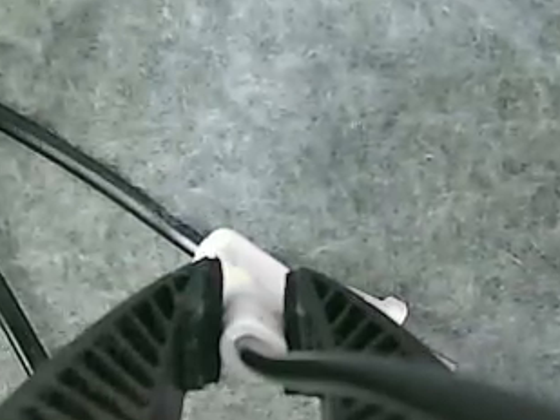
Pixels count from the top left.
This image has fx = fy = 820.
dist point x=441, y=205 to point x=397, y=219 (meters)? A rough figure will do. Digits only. 0.01
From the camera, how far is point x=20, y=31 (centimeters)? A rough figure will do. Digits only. 18
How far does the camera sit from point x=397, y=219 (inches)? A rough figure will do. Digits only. 7
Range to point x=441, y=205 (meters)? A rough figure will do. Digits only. 0.18
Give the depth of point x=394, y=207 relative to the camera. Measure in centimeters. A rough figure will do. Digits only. 18
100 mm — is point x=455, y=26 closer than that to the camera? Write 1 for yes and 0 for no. 0
